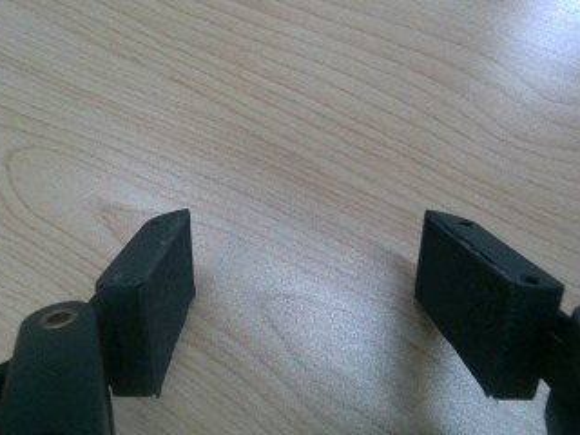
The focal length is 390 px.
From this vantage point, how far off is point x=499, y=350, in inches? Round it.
Approximately 3in.
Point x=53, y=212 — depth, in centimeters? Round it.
About 12cm.
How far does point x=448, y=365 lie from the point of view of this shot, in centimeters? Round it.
The depth is 10cm.
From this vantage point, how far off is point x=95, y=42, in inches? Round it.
Somewhere near 6in.
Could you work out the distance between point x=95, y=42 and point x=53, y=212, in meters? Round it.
It's about 0.08m.
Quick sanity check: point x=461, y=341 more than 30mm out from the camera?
Yes
